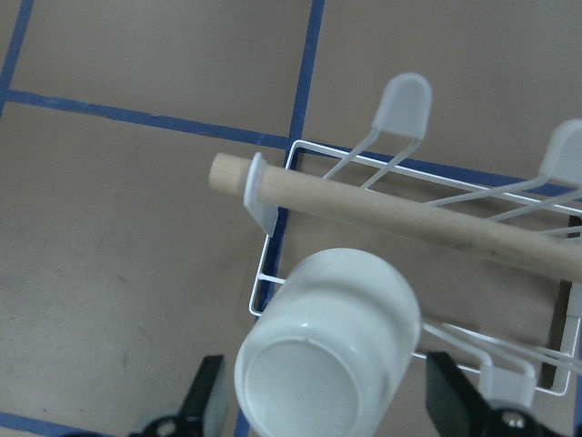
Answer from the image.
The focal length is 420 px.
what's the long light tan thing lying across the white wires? it's a wooden rod.
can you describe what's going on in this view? a smooth white rounded object sits between two dark gripper fingers at the bottom of the view. behind it is a white wire rack with a light wooden rod across it, set against a grey-brown tiled surface with blue lines.
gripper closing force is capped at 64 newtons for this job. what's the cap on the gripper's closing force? the closing force is capped at 64 newtons.
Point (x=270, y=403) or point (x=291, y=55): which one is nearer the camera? Point (x=270, y=403).
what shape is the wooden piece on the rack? a long, round rod
